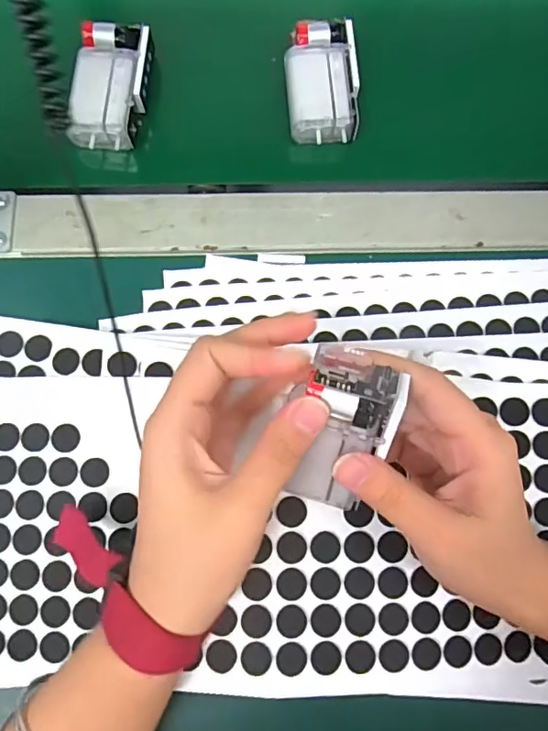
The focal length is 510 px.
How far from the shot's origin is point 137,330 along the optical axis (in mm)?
293

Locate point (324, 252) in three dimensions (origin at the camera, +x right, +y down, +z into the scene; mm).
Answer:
(31, -70, 316)

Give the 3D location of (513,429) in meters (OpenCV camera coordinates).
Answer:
(0.125, 0.033, 0.269)

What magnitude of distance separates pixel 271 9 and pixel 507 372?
70.2cm

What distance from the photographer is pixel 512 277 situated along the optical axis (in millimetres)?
309

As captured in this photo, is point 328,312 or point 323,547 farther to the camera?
point 328,312

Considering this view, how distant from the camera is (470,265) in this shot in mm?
314

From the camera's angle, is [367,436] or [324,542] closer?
[367,436]

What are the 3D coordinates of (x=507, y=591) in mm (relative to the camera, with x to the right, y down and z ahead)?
(94, 91, 207)

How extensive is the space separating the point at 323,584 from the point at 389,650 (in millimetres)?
46

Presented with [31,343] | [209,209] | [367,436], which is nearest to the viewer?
[367,436]

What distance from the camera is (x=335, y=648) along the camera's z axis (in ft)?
0.811

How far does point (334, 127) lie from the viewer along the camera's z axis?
0.319 metres

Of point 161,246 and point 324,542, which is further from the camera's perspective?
point 161,246

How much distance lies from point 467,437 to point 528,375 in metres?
0.107

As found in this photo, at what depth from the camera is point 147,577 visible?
0.632ft

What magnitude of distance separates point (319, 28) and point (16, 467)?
315 mm

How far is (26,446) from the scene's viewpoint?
0.267m

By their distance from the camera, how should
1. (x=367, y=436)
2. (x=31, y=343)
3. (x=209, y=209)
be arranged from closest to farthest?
(x=367, y=436) < (x=31, y=343) < (x=209, y=209)

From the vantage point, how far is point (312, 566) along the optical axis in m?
0.251

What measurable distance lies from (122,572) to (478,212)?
0.287 meters

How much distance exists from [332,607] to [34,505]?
0.159 meters

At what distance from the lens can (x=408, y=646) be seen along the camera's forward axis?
0.822 feet
